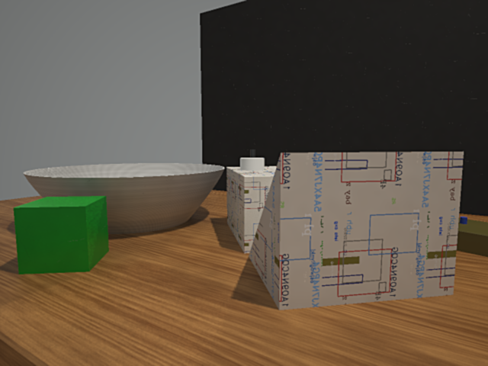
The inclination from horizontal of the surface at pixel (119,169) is 62°.
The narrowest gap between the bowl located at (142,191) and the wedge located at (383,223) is 11.8 cm.
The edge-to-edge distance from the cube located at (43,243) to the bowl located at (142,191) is 1.9 cm.
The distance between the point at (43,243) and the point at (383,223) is 26.3 cm.
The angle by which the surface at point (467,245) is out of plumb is 0°.
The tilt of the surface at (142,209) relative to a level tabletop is 53°.
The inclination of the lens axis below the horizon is 7°.
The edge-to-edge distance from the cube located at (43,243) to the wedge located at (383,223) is 13.7 cm.
